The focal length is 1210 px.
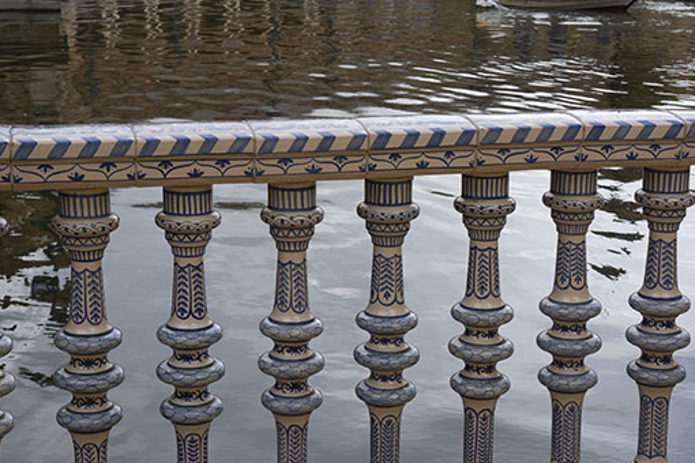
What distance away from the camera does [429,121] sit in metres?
2.46

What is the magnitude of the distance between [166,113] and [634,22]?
13.2m

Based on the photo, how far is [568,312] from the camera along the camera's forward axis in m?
2.59

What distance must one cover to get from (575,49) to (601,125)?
17210 mm

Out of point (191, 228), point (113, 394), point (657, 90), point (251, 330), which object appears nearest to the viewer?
point (191, 228)

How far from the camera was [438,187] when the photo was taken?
32.0ft

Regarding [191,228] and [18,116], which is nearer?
[191,228]

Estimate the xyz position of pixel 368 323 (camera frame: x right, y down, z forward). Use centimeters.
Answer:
(4, 19, 253)

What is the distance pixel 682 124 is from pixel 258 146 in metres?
0.90

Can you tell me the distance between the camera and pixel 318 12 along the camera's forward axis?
24076 millimetres

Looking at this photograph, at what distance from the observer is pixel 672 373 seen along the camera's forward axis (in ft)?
8.83

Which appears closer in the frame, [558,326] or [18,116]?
[558,326]

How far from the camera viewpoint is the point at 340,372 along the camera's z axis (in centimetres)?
538

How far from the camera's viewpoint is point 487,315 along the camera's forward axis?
2.55 metres

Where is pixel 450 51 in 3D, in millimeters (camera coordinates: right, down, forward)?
(1600, -2809, 18741)

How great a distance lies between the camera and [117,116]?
12586 mm

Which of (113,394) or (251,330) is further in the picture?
(251,330)

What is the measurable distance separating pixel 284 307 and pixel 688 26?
21.5 m

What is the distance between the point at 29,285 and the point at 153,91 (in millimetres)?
7474

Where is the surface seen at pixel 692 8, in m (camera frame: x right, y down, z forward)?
(7.59, -4.89, 26.33)

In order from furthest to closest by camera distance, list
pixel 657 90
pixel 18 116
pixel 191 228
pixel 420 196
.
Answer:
1. pixel 657 90
2. pixel 18 116
3. pixel 420 196
4. pixel 191 228

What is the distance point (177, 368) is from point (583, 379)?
34.6 inches

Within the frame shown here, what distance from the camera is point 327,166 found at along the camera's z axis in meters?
2.38
